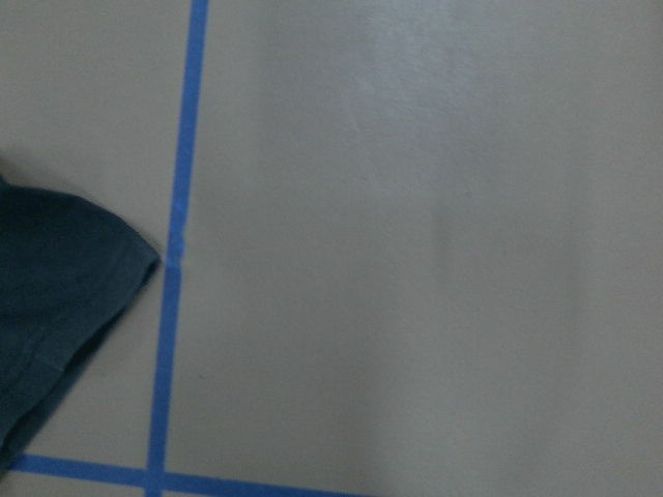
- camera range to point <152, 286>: 0.266 m
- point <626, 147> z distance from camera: 0.253 m
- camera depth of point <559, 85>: 0.257 m
